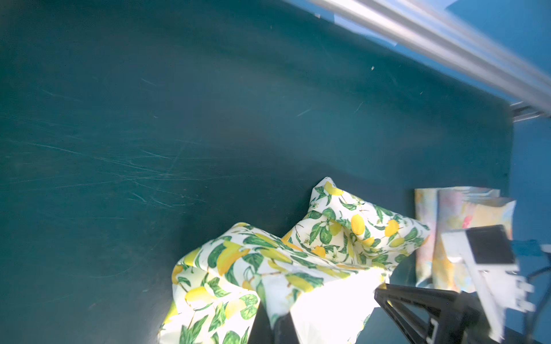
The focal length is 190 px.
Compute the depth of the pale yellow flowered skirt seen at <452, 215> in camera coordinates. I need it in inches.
12 inches
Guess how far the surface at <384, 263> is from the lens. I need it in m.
0.25 meters
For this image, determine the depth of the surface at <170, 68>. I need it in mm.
210 millimeters
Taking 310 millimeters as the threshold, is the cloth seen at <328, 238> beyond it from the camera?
No
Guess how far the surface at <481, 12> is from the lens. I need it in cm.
23 centimeters
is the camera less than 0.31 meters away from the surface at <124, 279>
Yes
